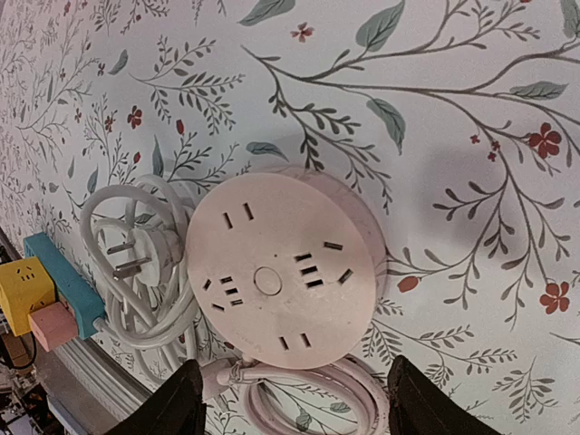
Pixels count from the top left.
> Looking at a transparency of this image from its reverse side, is the light blue plug block at (73, 290) to the left or right?
right
> Turned a quarter turn counterclockwise, would the round pink socket hub sit above the light blue plug block at (73, 290) in the picture?
yes
